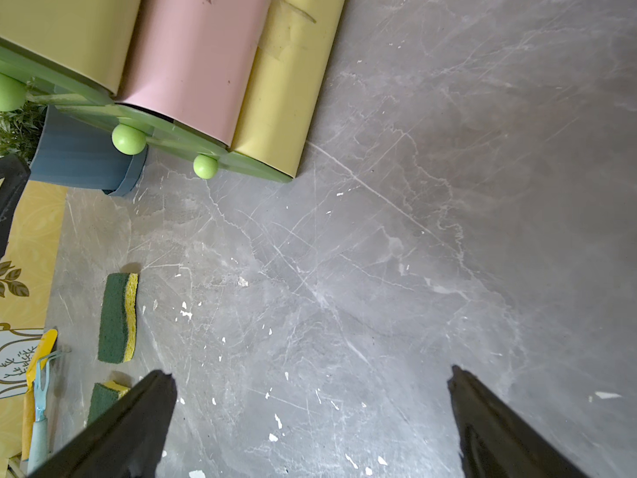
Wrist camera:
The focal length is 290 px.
If only the right half of the picture were blacked out, would the sponge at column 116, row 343 be mostly blacked out too?

no

Seen from the wrist camera, if the arm fetches the sponge and brings it back to the gripper's starting point, is the trip out a move to the left?

yes

